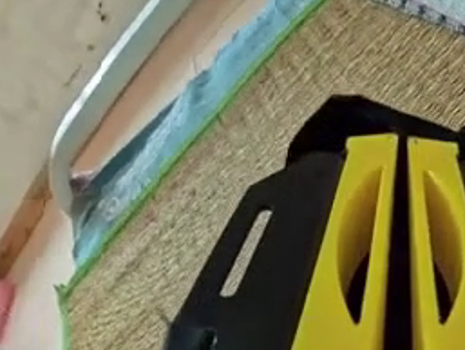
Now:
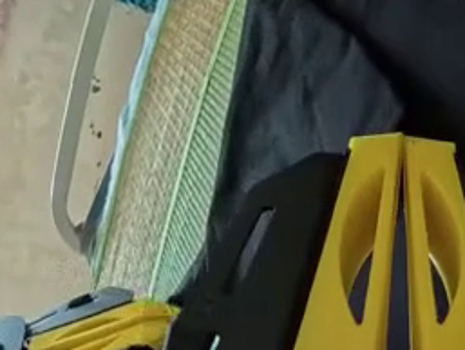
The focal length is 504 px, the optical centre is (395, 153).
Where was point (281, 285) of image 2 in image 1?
on the gripper
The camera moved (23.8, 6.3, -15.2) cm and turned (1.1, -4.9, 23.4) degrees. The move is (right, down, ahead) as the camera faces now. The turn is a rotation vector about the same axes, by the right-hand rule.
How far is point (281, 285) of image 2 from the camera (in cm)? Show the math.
Match in image 1: it moves with the camera, so can't triangulate
Estimated depth ≈ 8.0 cm
